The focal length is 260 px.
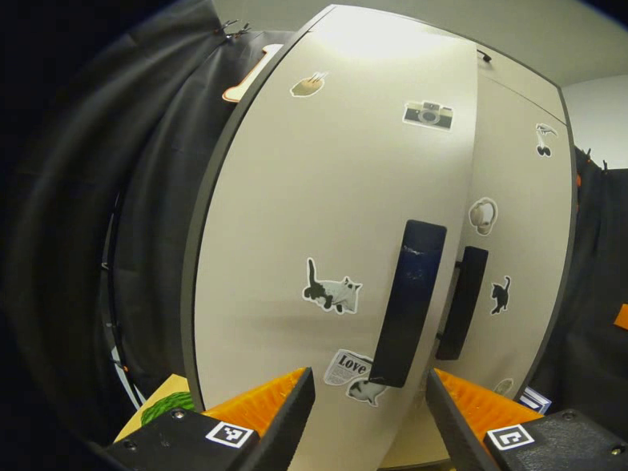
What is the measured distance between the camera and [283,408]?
0.300ft

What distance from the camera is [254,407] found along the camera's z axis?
9.2cm

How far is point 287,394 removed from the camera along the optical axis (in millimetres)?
108

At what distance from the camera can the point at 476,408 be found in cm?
7.0

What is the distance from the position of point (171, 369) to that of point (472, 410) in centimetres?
75.2

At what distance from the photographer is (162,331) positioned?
1.779 feet

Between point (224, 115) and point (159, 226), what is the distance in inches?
13.24

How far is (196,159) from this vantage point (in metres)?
0.558

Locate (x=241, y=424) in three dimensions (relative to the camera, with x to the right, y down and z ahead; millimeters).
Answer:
(-37, 85, 77)

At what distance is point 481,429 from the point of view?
54mm

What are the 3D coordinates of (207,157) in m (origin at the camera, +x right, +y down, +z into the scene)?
(-0.268, -0.215, 0.561)

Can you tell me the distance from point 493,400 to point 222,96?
30.87 inches

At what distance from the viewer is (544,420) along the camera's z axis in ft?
0.127

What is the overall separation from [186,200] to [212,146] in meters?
0.155

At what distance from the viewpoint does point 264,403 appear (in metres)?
0.097

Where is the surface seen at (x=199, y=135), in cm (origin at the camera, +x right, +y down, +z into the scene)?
(-30.4, -28.5, 55.8)
